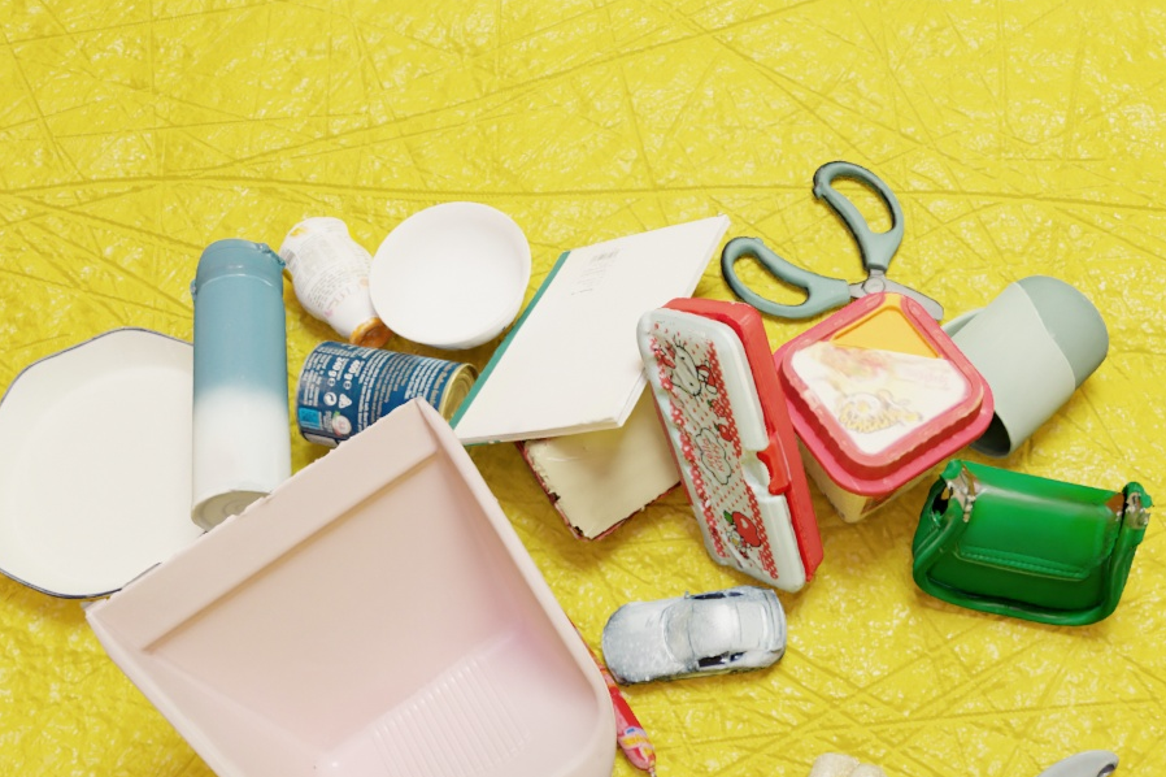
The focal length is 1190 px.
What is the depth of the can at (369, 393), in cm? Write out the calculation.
Edge pixels: (299, 377), (461, 403)
Physical size ≈ 11.6 cm
Size in pixels = sqrt((461 - 299)^2 + (403 - 377)^2) = 164 px
Distance from the camera = focal length * physical size / size in pixels = 1190 * 11.6 / 164 = 84.2 cm
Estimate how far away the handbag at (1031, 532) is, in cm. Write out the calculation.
Edge pixels: (915, 530), (1132, 559)
Physical size ≈ 13.4 cm
Size in pixels = sqrt((1132 - 915)^2 + (559 - 530)^2) = 219 px
Distance from the camera = focal length * physical size / size in pixels = 1190 * 13.4 / 219 = 72.8 cm
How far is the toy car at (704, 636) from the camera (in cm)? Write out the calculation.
Edge pixels: (600, 650), (786, 623)
Physical size ≈ 12.1 cm
Size in pixels = sqrt((786 - 600)^2 + (650 - 623)^2) = 188 px
Distance from the camera = focal length * physical size / size in pixels = 1190 * 12.1 / 188 = 76.6 cm
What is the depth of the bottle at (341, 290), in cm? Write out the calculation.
Edge pixels: (310, 217), (369, 347)
Physical size ≈ 10.6 cm
Size in pixels = sqrt((369 - 310)^2 + (347 - 217)^2) = 143 px
Distance from the camera = focal length * physical size / size in pixels = 1190 * 10.6 / 143 = 88.2 cm
